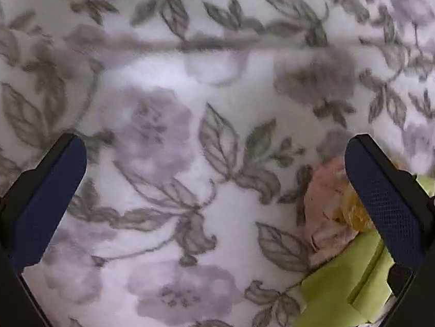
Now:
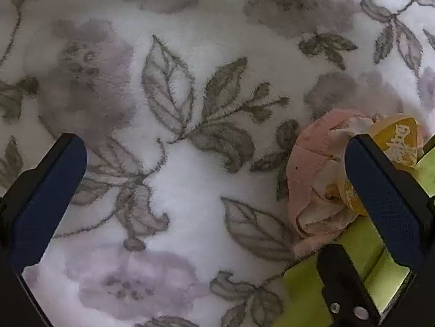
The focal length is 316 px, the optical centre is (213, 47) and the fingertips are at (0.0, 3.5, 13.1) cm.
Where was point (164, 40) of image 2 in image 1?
[215, 106]
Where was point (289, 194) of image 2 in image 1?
[305, 219]
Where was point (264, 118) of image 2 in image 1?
[288, 164]
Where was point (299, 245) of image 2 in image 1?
[314, 256]
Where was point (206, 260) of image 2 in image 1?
[243, 272]
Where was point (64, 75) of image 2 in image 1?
[136, 130]
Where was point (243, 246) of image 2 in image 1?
[271, 260]
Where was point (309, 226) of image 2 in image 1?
[321, 241]
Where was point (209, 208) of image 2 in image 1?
[246, 231]
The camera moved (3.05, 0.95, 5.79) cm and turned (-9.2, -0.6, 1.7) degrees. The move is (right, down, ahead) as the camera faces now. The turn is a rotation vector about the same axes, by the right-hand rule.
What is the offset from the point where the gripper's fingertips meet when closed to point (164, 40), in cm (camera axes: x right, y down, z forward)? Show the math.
Match in image 1: (215, 106)
Lens distortion: small
Without the rotation = (215, 106) rotated by (9.2, 0.6, -1.7) degrees = (219, 54)
Disparity in x = 219 - 164 = 55 px
Pixels from centre = 219 - 213 = 6 px
Depth = (focal length · move right - pixels from centre · move ahead) / disparity = (316 · 3.05 - 6 · 5.79) / 55 = (963.8 - 34.74) / 55 = 929.06 / 55 = 16.9 cm
Right of the camera = (x - centre x) · depth / focal length = (164 - 213) · 16.9 / 316 = -2.6 cm
Down from the camera = (y - centre y) · depth / focal length = (40 - 47) · 16.9 / 316 = -0.4 cm
Offset = (right, down, depth) - fingertips = (-2.6, -0.4, 16.9) - (0.0, 3.5, 13.1) = (-2.6, -3.9, 3.8) cm
Between the fingers? no
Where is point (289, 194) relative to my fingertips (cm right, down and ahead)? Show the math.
Match in image 1: (305, 219)
Lens distortion: too large to triangulate
Depth by eye ≈ 14.6 cm
Right of the camera ≈ 3.9 cm
Down from the camera ≈ 7.5 cm
Offset = (right, down, depth) - fingertips = (3.9, 7.5, 14.6) - (0.0, 3.5, 13.1) = (3.9, 4.0, 1.5) cm
Between the fingers? no
